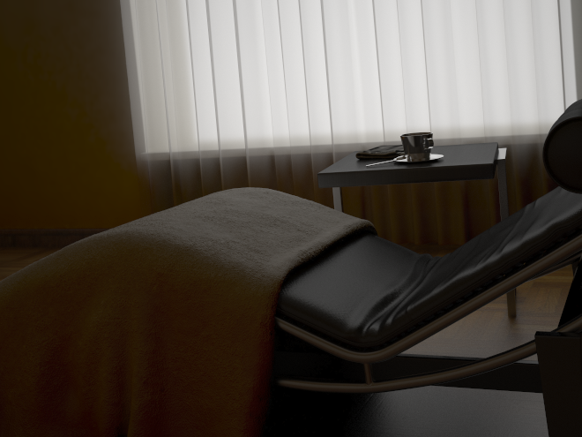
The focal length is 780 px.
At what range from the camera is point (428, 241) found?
3316 mm

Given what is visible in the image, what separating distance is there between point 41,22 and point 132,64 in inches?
25.9

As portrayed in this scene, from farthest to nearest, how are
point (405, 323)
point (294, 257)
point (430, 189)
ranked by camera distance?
point (430, 189) → point (294, 257) → point (405, 323)

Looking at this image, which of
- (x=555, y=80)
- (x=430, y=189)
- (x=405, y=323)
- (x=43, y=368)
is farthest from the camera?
(x=430, y=189)

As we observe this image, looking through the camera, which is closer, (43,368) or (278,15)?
(43,368)

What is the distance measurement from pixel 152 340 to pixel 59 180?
2.77m

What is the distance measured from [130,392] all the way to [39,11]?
9.59 ft

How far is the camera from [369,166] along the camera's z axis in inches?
89.2

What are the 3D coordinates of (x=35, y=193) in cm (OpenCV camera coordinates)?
(-135, -14, 428)

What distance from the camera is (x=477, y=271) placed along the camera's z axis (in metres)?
1.37

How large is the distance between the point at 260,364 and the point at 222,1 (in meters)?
2.34

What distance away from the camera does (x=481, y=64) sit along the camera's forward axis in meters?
3.02

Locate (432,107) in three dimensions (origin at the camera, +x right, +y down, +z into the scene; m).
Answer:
(0.58, -0.45, 3.14)

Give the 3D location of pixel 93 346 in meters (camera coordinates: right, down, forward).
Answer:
(-0.41, 0.26, 1.69)

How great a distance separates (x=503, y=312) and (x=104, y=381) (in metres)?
1.32

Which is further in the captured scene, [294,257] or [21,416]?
[21,416]

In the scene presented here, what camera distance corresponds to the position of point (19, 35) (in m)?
4.12

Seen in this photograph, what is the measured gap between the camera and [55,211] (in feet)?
13.9

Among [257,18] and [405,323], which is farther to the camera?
[257,18]

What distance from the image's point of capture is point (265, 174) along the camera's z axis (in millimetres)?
3566

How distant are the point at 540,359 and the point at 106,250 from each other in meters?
0.89

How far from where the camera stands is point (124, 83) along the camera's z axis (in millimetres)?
3900

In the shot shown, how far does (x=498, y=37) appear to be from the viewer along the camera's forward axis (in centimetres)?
301
